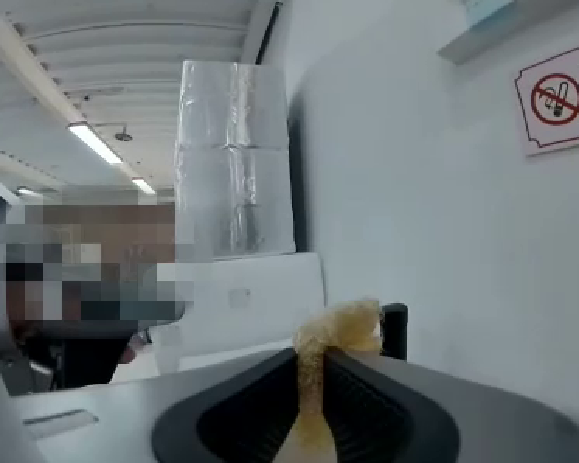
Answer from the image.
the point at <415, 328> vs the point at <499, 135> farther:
the point at <415, 328>
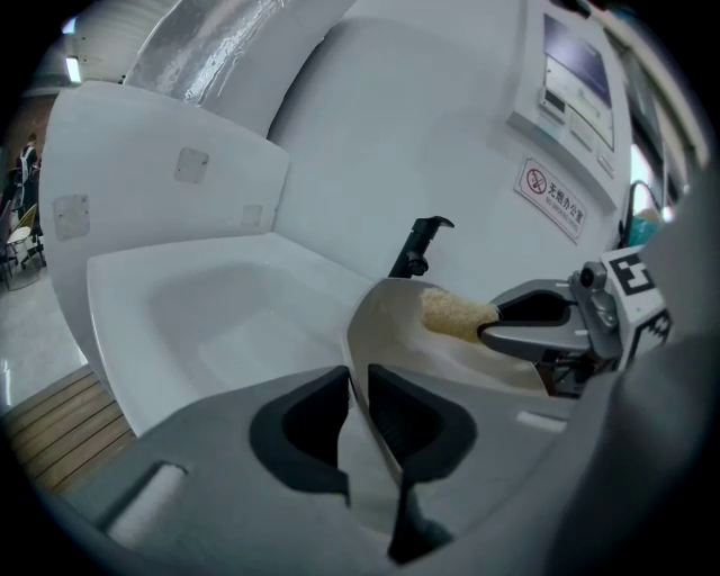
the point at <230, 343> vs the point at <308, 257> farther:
the point at <308, 257>
